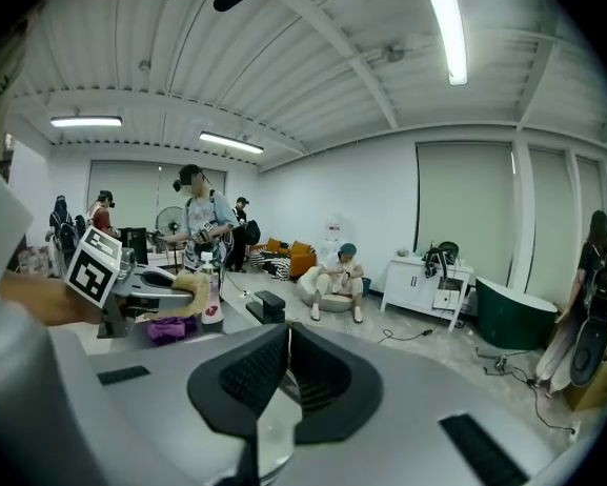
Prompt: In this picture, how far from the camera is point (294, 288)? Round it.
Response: 110 inches.

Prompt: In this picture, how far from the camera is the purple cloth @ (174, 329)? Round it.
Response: 15 inches.

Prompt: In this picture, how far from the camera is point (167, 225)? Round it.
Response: 103 inches.

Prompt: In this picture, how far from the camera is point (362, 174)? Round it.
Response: 105 inches.

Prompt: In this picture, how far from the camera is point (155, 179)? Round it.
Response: 114 inches.

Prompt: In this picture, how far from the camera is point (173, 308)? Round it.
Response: 7 inches.

